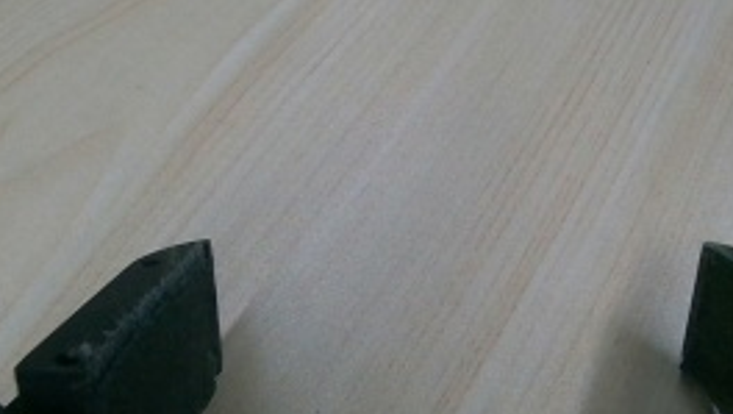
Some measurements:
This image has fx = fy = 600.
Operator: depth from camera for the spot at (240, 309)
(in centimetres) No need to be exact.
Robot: 11 centimetres
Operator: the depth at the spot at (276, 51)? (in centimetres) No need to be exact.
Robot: 14 centimetres
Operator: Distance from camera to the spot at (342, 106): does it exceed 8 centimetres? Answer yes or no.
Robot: Yes
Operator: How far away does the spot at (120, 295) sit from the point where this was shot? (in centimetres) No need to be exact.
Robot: 7 centimetres
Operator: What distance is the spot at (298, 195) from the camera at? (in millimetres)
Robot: 120 millimetres
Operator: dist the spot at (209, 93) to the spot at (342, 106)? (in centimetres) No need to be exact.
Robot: 3 centimetres
